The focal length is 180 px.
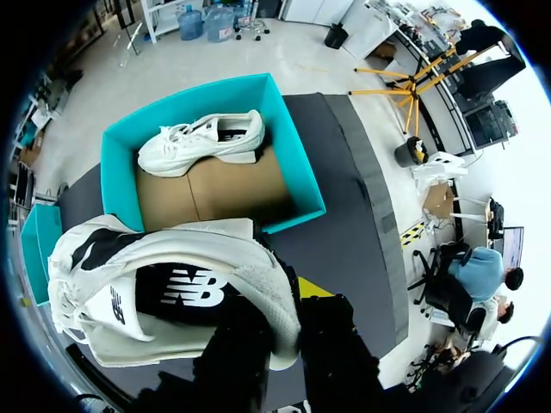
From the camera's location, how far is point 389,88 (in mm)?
1634

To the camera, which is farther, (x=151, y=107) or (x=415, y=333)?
(x=415, y=333)

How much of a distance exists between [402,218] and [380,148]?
2.247 feet

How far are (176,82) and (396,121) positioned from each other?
2.250 meters

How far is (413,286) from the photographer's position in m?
1.365

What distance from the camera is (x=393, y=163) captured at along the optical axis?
147.2 cm

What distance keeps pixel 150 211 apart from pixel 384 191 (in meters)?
0.634

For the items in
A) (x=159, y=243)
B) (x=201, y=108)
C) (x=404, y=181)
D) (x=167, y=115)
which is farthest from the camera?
(x=404, y=181)

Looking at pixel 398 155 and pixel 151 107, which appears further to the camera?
pixel 398 155

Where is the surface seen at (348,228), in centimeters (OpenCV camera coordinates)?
(15.8, 4.2, 44.9)

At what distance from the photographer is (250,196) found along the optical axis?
1.277 ft

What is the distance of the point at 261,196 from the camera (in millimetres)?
395

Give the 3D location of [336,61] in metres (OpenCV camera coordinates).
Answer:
(0.555, -1.711, 1.469)

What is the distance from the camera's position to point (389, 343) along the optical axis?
1.570 ft

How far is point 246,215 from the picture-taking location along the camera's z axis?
1.261 feet

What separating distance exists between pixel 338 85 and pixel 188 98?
171.9 centimetres

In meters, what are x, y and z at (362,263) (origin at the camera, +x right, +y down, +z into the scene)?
(0.206, 0.142, 0.455)

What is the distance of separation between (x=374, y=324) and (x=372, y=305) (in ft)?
0.297

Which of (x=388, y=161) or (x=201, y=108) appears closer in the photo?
(x=201, y=108)

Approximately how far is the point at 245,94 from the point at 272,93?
6.7 centimetres

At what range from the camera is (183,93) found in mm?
239

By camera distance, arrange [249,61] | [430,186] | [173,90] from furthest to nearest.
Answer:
[430,186] > [249,61] > [173,90]

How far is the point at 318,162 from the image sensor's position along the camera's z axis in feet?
1.450
